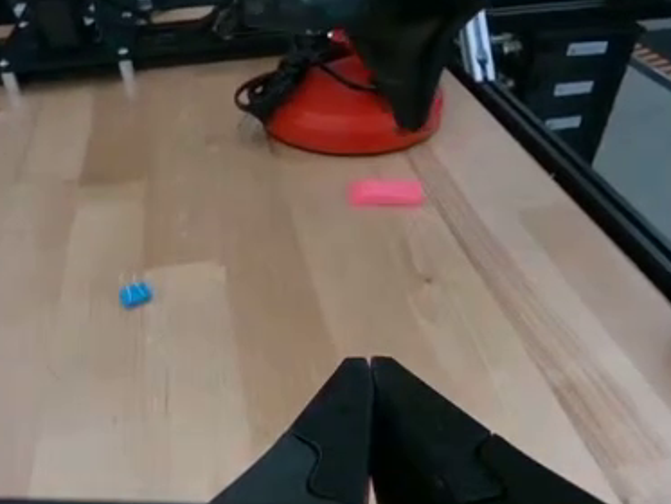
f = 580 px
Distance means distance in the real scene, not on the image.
The estimated distance from point (477, 157) to point (376, 35) is 151mm.
From the lens, point (125, 330) is about 304mm away.
Straight-line distance, point (125, 330) to point (277, 233): 115mm.
Comparing point (477, 157) with point (277, 233), the nearer to the camera is point (277, 233).
The camera depth at point (452, 274) is 345mm.
Of point (468, 425) and point (376, 35), the camera is closer to point (468, 425).
The image puts point (63, 90) at a depth of 539mm.
